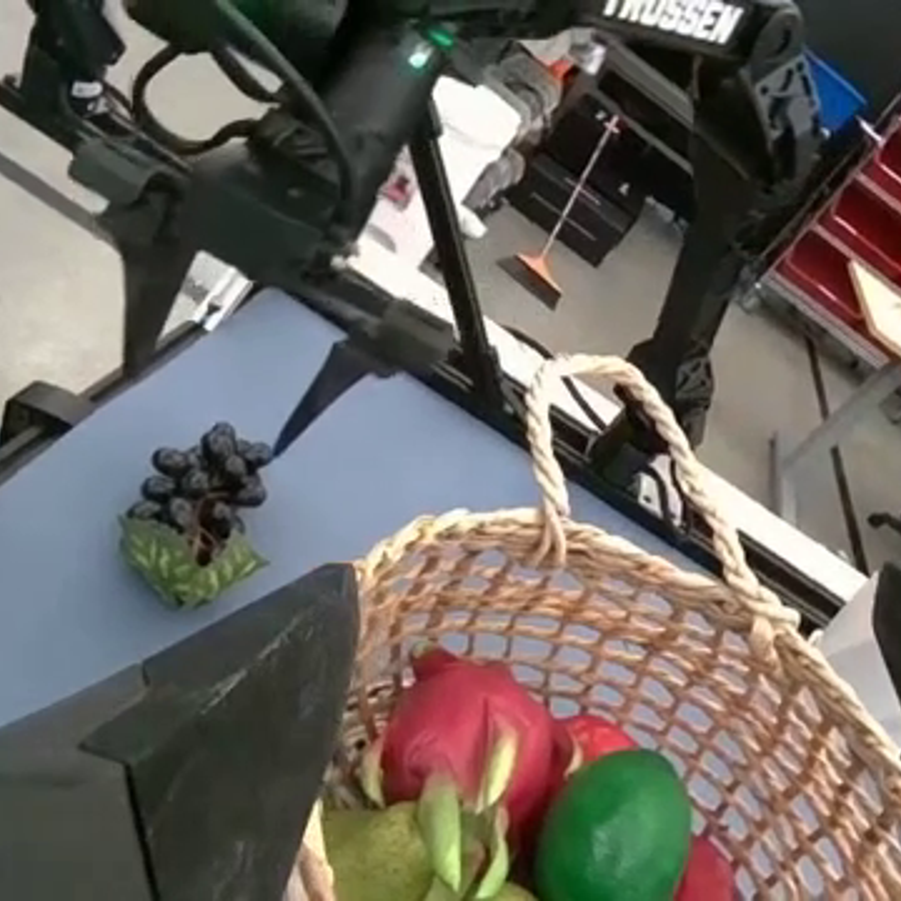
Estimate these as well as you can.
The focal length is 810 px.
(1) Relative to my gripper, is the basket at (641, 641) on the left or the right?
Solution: right
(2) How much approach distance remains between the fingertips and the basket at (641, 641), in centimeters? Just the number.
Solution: 26.8
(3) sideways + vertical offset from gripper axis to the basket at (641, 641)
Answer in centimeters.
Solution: right: 4.4; down: 18.6
